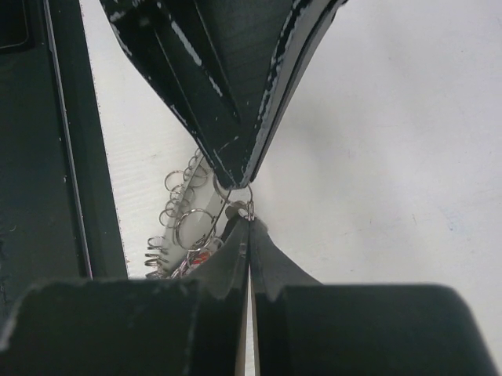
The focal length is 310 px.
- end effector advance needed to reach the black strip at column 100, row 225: 7 cm
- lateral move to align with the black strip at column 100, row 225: left 13 cm
